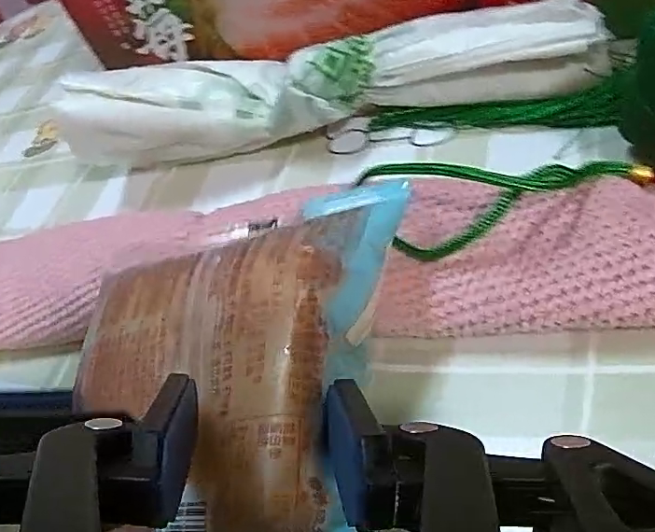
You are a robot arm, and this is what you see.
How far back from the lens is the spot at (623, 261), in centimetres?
18.8 cm

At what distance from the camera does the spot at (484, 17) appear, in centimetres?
25.6 cm

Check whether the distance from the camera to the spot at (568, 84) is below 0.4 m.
yep

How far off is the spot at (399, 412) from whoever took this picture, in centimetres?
20.3 cm

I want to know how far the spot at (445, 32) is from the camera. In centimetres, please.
26.4 cm

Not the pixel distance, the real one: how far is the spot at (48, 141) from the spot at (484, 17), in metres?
0.287 m

